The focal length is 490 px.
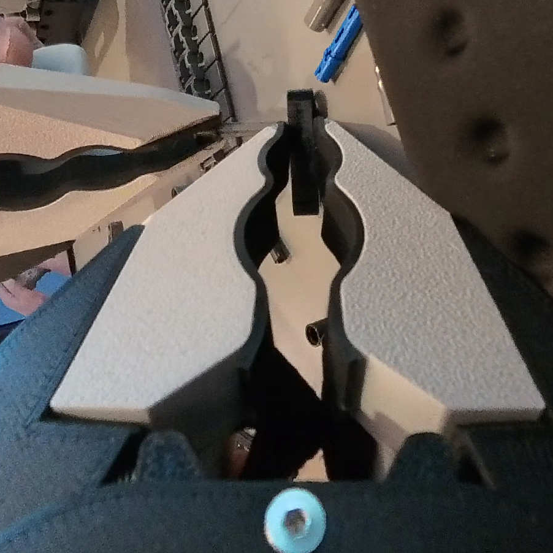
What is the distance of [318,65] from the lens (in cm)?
14.0

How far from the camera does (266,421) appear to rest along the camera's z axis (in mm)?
179

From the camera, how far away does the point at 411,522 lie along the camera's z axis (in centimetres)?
5.5

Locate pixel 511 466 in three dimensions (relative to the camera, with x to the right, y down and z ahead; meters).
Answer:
(0.027, 0.021, 0.062)

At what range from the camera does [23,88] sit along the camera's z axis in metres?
0.129

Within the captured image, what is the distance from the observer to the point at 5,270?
0.594ft

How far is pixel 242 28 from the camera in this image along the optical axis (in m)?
0.170

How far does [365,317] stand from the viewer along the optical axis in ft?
0.255

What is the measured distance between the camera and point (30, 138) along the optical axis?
5.41 inches

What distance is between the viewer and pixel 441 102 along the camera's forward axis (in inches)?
3.46
